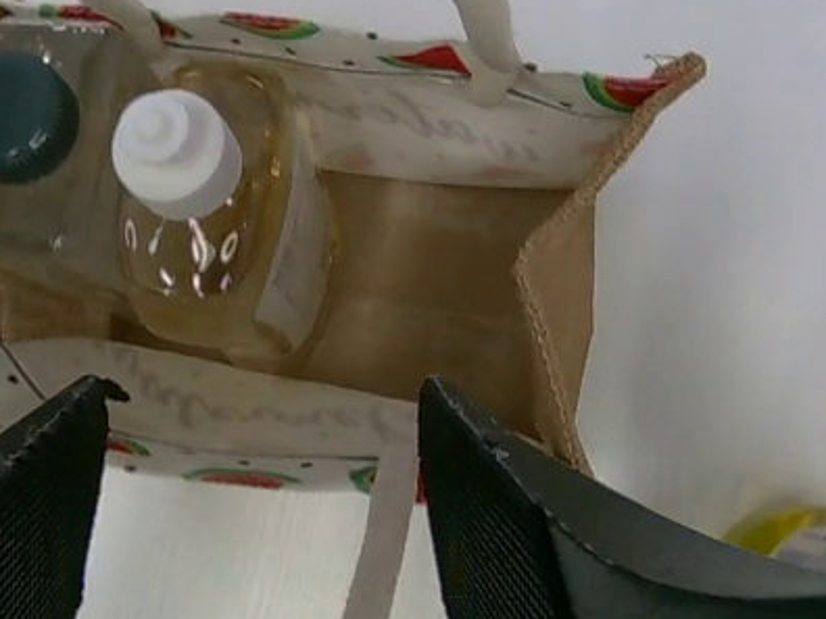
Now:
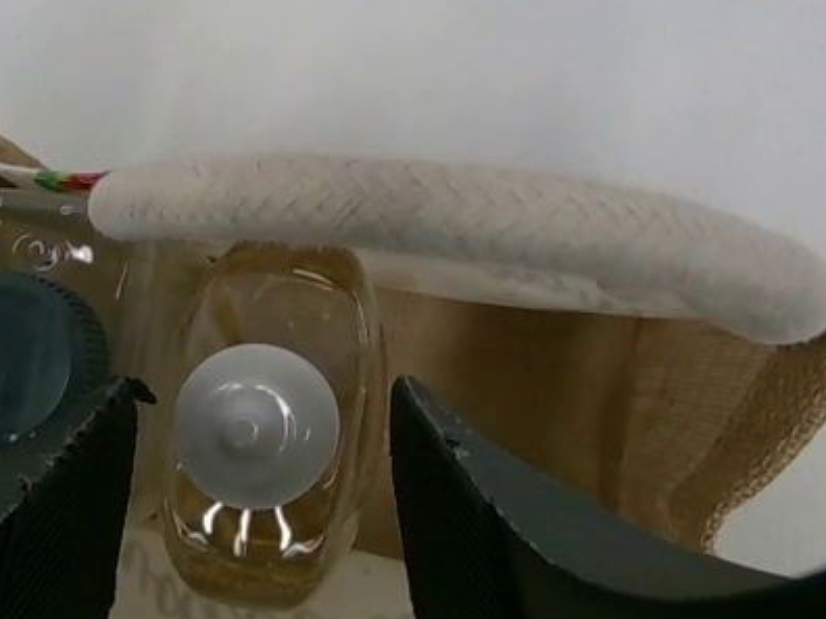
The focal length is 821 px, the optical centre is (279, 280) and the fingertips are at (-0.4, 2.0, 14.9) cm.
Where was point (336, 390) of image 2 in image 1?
[243, 142]
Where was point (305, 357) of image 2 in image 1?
[217, 110]
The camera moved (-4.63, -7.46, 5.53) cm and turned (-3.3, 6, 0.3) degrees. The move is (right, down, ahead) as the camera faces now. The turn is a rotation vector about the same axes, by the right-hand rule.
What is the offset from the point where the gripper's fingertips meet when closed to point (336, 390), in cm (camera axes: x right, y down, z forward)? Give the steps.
Same point in image 1: (243, 142)
Lens distortion: small
Without the rotation = (243, 142) rotated by (3.3, -6, -0.3) degrees = (154, 92)
Shift in y = 92 - 390 = -298 px
Pixels from centre = 92 - 280 = -188 px
Depth = (focal length * move down - pixels from centre * move ahead) / shift = (821 * (-7.46) - (-188) * 5.53) / (-298) = (-6124.66 - (-1039.64)) / (-298) = -5085.02 / (-298) = 17.1 cm
Right of the camera = (x - centre x) * depth / focal length = (336 - 279) * 17.1 / 821 = 1.2 cm
Down from the camera = (y - centre y) * depth / focal length = (390 - 280) * 17.1 / 821 = 2.3 cm
From the fingertips = (right, down, depth) - fingertips = (1.2, 2.3, 17.1) - (-0.4, 2.0, 14.9) = (1.6, 0.3, 2.2) cm
Between the fingers? maybe
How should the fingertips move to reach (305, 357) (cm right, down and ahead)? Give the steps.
Same point in image 1: (217, 110)
Lens distortion: small
Without the rotation = (217, 110) rotated by (3.3, -6, -0.3) degrees = (127, 58)
Shift in y = 58 - 357 = -299 px
Pixels from centre = 58 - 280 = -222 px
Depth = (focal length * move down - pixels from centre * move ahead) / shift = (821 * (-7.46) - (-222) * 5.53) / (-299) = (-6124.66 - (-1227.66)) / (-299) = -4897 / (-299) = 16.4 cm
Right of the camera = (x - centre x) * depth / focal length = (305 - 279) * 16.4 / 821 = 0.5 cm
Down from the camera = (y - centre y) * depth / focal length = (357 - 280) * 16.4 / 821 = 1.5 cm
From the fingertips = (right, down, depth) - fingertips = (0.5, 1.5, 16.4) - (-0.4, 2.0, 14.9) = (0.9, -0.5, 1.5) cm
Between the fingers? maybe
